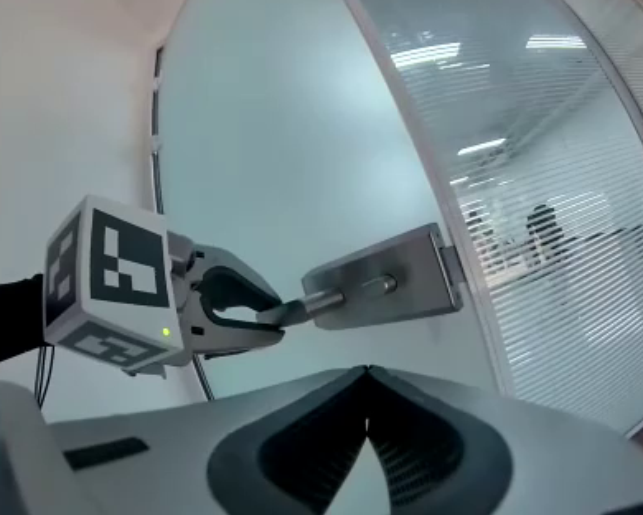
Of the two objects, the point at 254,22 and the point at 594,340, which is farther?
the point at 254,22

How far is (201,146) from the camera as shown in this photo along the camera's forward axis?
805mm

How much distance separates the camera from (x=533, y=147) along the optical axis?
54.3 centimetres

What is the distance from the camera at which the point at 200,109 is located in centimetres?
82.2

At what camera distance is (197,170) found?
31.54 inches

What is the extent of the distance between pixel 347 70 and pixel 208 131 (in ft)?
1.707

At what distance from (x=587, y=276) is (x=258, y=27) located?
151.3 centimetres

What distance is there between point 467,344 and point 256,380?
625mm

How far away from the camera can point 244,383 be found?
0.739 metres

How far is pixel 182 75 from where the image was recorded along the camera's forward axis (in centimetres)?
87.0

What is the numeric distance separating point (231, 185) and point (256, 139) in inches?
6.59

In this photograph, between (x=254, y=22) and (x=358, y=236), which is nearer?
(x=358, y=236)

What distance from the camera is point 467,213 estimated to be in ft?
1.954

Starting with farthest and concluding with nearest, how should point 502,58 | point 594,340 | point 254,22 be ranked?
1. point 254,22
2. point 502,58
3. point 594,340

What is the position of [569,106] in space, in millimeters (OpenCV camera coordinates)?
(832, -523, 500)

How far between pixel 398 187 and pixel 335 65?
487 mm

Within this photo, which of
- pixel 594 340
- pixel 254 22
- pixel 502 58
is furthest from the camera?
pixel 254 22

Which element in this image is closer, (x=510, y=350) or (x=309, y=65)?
(x=510, y=350)

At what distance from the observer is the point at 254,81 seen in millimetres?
772

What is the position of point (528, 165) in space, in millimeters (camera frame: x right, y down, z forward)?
(607, -272, 549)

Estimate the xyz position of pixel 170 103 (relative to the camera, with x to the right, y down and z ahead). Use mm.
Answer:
(-646, -612, 871)

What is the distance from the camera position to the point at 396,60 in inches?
25.64

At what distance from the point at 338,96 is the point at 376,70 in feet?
0.514
